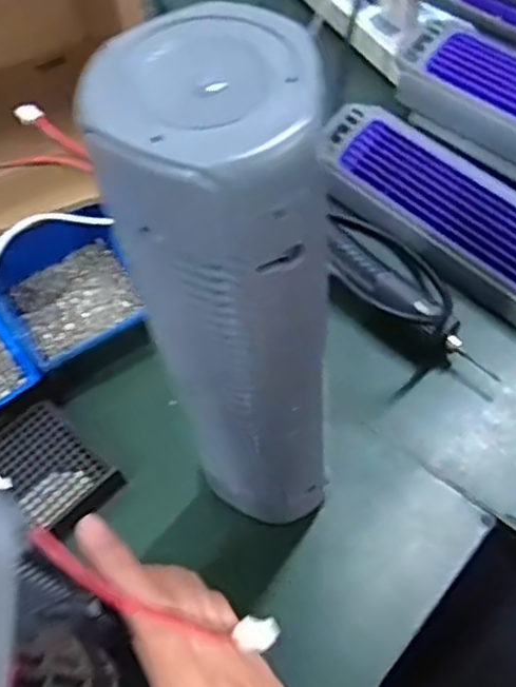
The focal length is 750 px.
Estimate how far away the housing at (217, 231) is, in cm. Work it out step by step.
Opposite edges: (223, 3), (233, 508)
Physical span ≈ 24.3 cm
Span in the image = sqrt((233 - 223)^2 + (508 - 3)^2) = 505 px
Depth = focal length * physical span / span in the image = 750 * 24.3 / 505 = 36.1 cm
